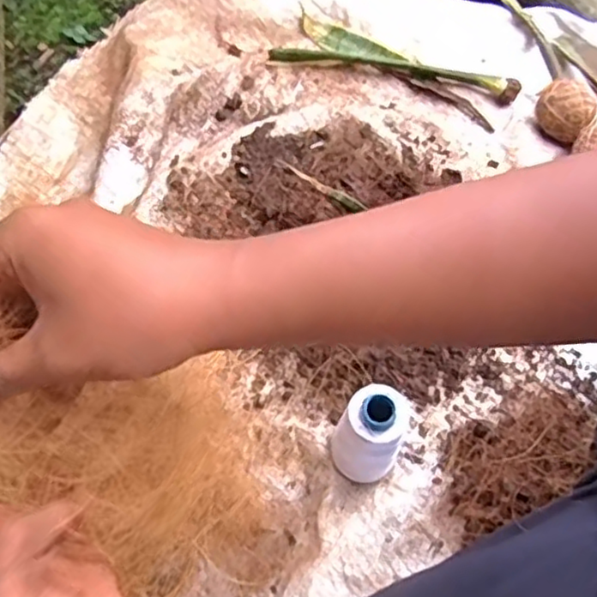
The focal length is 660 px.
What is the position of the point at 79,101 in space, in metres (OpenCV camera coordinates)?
(-0.247, -0.224, 0.752)

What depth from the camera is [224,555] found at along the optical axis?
532 millimetres

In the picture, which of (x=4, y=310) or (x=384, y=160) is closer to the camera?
(x=4, y=310)

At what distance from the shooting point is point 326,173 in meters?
0.71

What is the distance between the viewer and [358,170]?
0.71 metres

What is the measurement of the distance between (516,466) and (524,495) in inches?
0.92

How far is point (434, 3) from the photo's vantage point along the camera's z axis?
821mm

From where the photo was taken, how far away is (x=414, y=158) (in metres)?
0.74

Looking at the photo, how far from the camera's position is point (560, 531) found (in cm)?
47.2

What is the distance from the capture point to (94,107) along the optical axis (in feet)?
2.45

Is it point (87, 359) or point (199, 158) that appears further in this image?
point (199, 158)

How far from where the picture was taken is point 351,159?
72.2 cm

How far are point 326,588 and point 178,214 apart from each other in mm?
392

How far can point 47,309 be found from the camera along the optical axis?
11.48 inches

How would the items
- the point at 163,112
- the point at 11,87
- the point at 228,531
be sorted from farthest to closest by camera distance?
the point at 11,87
the point at 163,112
the point at 228,531

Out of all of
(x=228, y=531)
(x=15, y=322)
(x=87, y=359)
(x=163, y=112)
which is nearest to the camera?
(x=87, y=359)

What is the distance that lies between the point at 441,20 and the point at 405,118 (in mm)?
165

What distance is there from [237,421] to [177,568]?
12.5cm

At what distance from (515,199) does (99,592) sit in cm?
29.0

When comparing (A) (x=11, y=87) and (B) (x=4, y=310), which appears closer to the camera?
(B) (x=4, y=310)

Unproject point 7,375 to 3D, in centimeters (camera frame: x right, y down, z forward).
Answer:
(-12.8, 3.3, 30.2)

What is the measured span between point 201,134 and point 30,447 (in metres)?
0.50

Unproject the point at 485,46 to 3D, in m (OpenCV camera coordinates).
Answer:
(0.238, -0.322, 0.816)
